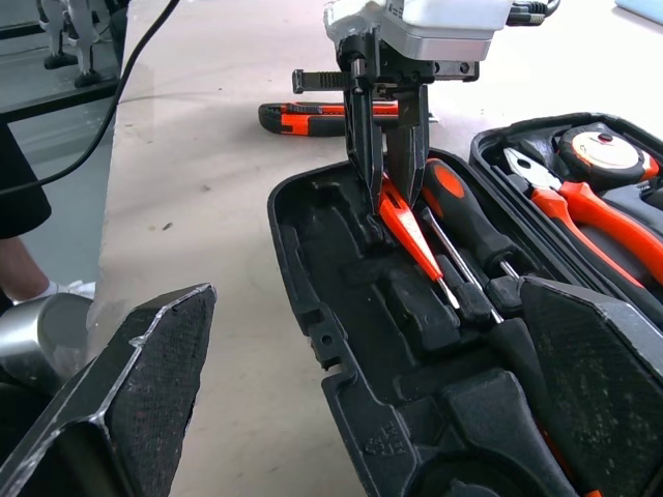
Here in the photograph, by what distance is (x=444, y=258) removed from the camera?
8.86 inches

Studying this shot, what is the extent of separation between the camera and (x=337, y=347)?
0.185 m

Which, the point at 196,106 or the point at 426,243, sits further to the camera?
the point at 196,106

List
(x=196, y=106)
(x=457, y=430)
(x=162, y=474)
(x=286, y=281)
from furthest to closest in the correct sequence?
(x=196, y=106) > (x=286, y=281) > (x=457, y=430) > (x=162, y=474)

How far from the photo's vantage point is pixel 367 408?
173 mm

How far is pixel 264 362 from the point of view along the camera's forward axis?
0.205 metres

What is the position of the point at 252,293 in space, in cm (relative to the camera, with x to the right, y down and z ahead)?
(-4.1, 2.6, 23.2)

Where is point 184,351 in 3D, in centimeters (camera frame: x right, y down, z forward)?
(-2.8, 2.1, 8.2)

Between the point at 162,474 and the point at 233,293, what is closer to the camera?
the point at 162,474

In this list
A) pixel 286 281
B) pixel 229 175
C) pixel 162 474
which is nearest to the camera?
pixel 162 474

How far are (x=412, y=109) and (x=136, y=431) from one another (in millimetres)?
218

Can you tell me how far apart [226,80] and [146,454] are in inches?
15.36

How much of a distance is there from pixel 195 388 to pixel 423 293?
14.5cm

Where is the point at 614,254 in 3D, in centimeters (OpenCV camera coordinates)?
(15.5, 0.3, 21.7)

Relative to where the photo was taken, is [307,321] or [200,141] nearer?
[307,321]

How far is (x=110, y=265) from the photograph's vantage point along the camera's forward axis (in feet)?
0.823

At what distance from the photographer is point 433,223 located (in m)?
0.242

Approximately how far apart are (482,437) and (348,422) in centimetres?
5.5

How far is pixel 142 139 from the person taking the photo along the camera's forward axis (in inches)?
13.28

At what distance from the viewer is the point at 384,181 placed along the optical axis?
0.830ft

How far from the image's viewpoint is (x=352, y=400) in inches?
6.90

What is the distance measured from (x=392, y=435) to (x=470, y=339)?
0.209 ft
